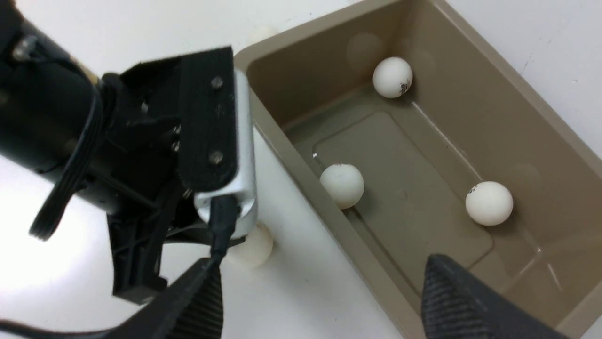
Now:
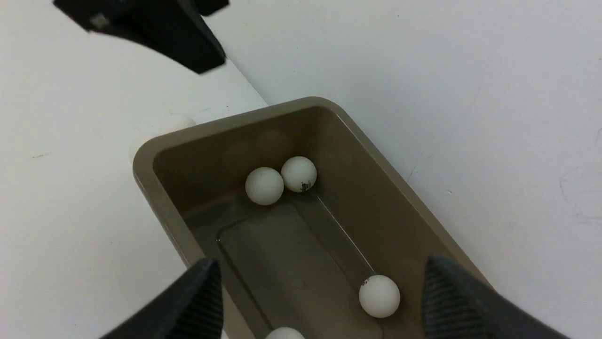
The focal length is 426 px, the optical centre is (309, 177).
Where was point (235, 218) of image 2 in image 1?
[329, 130]
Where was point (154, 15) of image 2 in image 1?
moved
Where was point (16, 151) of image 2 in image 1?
hidden
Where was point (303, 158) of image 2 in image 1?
[397, 59]
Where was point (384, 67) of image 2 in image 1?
out of view
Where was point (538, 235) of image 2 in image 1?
out of view
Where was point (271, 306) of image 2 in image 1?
[372, 216]
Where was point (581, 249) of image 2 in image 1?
out of view
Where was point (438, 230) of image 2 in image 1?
[561, 127]
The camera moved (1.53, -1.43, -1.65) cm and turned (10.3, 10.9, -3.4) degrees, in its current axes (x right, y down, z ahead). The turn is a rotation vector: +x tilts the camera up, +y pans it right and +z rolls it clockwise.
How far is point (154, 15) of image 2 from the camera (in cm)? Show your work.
In image 1: it moved, so can't triangulate
Estimated depth ≈ 20.4 cm
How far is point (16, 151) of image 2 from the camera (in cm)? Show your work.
In image 1: hidden, so can't triangulate
Estimated depth ≈ 39.8 cm
